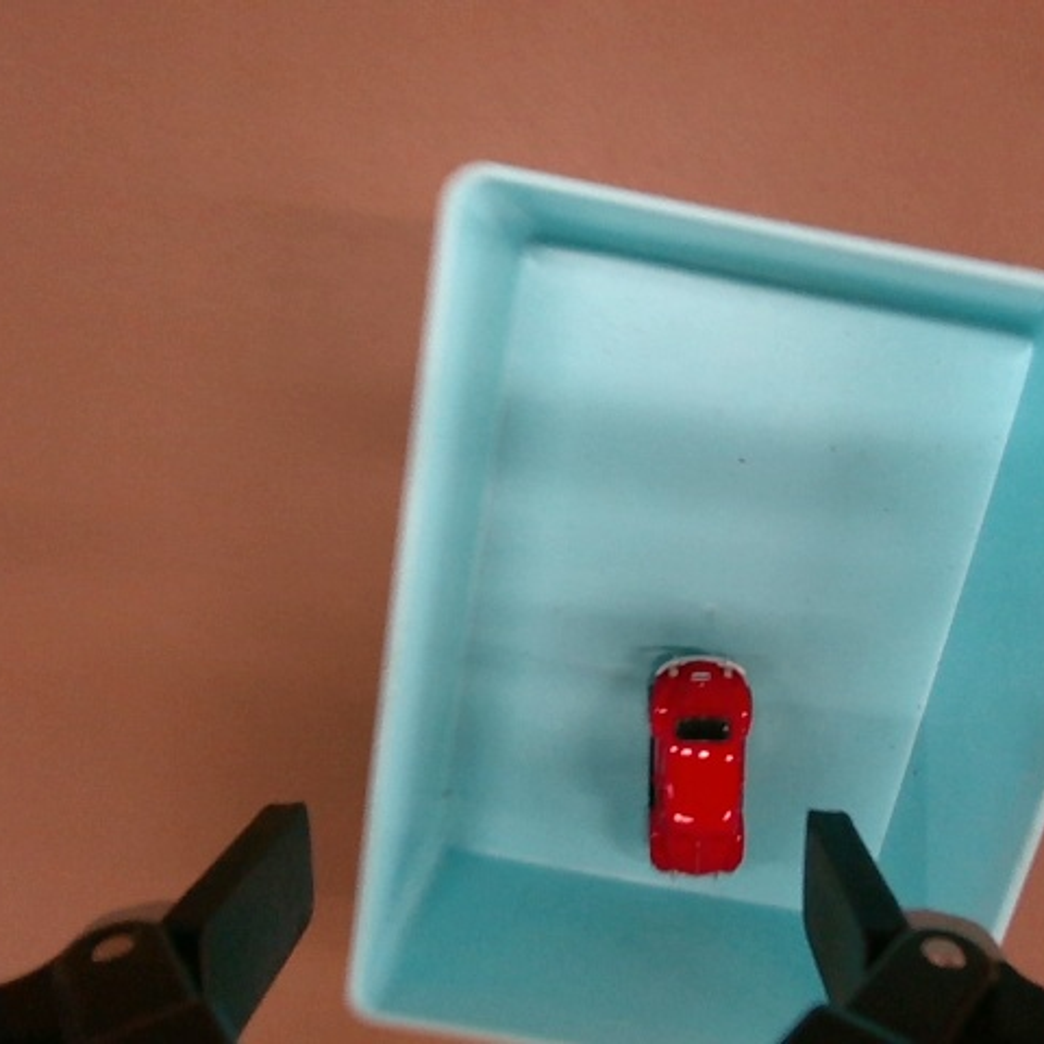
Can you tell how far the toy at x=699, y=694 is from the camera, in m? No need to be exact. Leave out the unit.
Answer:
0.37
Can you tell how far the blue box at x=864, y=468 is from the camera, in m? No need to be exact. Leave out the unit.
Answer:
0.37
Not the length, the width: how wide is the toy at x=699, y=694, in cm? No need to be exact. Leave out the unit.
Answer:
4
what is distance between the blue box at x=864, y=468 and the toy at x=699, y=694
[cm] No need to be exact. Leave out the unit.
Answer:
12
